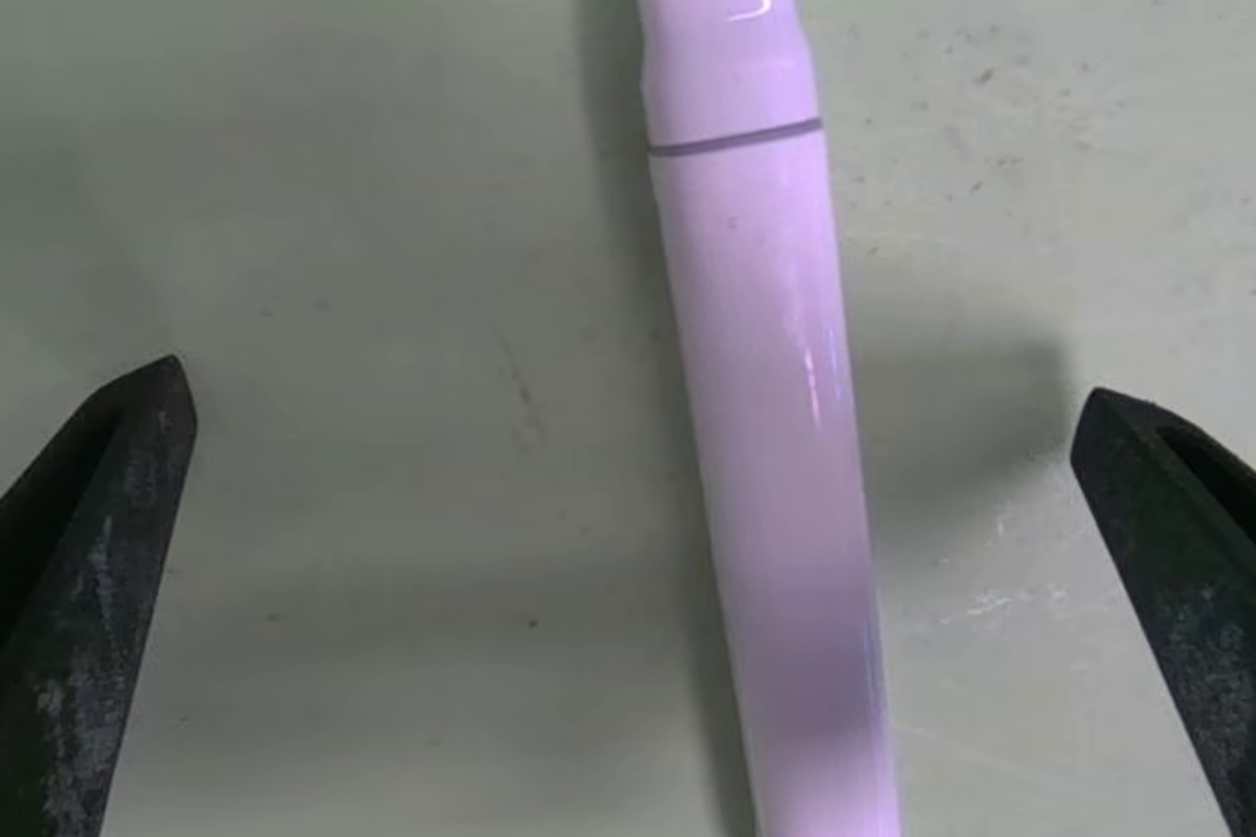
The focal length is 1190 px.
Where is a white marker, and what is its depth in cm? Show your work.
Pixel: (769, 523)
Opposite edges: (697, 442), (856, 424)
Apparent size = sqrt((856 - 697)^2 + (442 - 424)^2) = 160 px
Real size: about 1.5 cm
Distance = focal length * real size / apparent size = 1190 * 1.5 / 160 = 11.2 cm
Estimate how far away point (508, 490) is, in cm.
12.8
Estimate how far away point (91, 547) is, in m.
0.092
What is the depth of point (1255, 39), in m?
0.119
